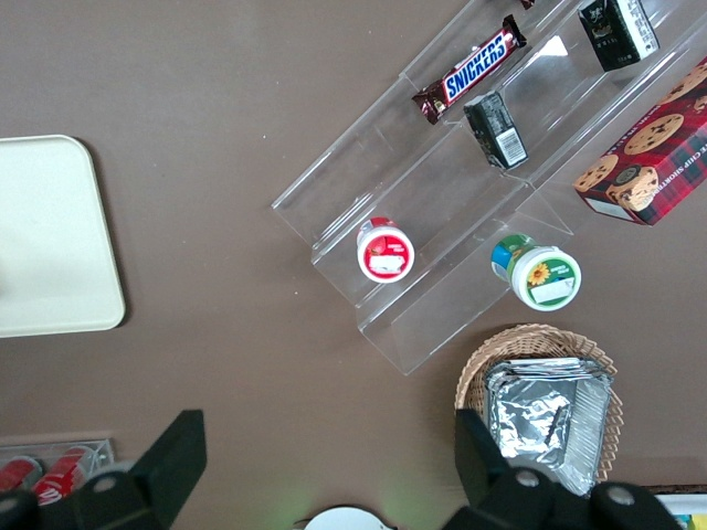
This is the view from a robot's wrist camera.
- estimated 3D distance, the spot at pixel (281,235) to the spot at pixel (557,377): 405 millimetres
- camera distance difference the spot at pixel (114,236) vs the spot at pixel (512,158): 159 millimetres
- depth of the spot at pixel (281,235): 583 millimetres
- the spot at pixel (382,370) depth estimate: 644 millimetres
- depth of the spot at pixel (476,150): 560 millimetres
